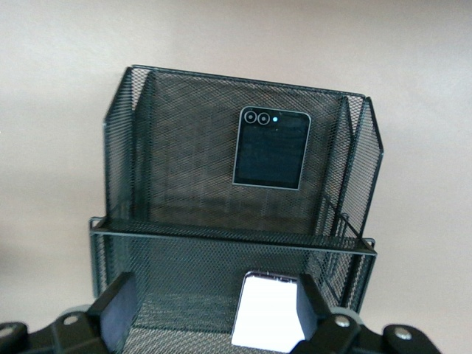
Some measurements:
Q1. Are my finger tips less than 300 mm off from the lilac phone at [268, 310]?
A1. Yes.

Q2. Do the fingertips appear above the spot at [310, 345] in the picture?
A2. Yes.

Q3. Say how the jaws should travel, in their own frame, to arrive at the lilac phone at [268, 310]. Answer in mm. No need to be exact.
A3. right 42, then down 82, then forward 103

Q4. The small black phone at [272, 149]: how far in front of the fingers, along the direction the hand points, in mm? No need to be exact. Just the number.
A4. 137

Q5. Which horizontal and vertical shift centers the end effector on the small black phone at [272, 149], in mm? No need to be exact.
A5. right 47, then up 74

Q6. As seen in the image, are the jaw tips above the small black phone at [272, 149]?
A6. No.

